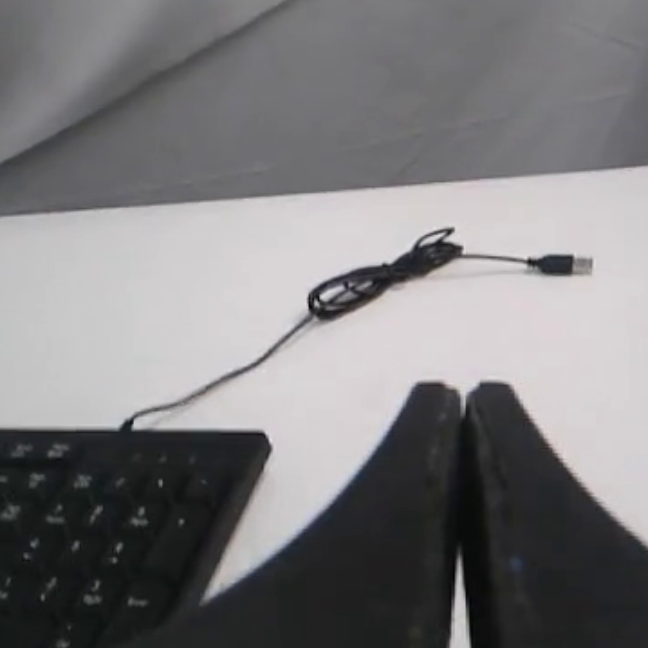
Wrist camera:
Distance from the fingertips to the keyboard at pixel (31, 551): 12 inches.
